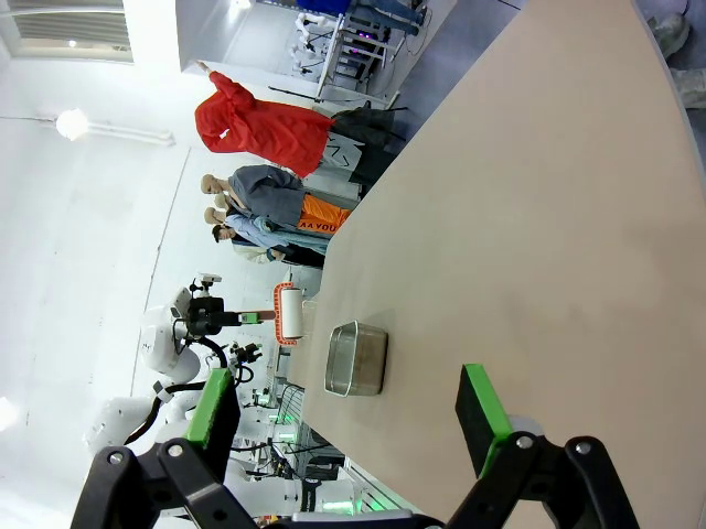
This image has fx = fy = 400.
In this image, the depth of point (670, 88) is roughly 0.2 metres.
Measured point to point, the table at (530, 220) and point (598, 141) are 0.1 metres apart.
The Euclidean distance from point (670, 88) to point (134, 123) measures 5.1 metres.
